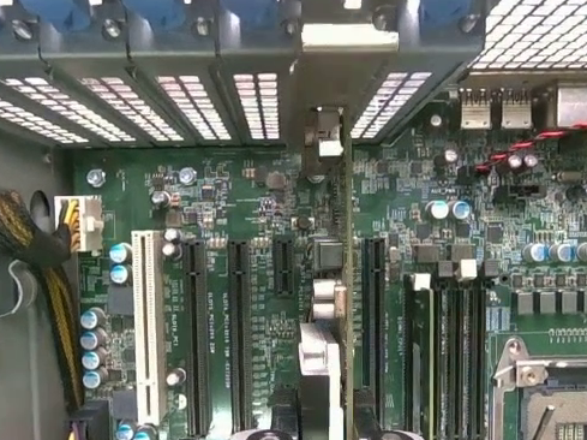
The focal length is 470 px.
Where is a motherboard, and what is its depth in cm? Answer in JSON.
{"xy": [511, 292], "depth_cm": 22.2}
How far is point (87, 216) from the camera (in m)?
0.197
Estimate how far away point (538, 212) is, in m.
0.221
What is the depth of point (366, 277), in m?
0.218
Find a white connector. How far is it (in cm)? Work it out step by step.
Position in the image: (145, 242)
Edge pixels: (146, 231), (152, 423)
Span in the image = sqrt((152 - 146)^2 + (423 - 231)^2) = 192 px
Actual span ≈ 8.5 cm
Distance from the camera = focal length * actual span / span in the image = 470 * 8.5 / 192 = 20.8 cm
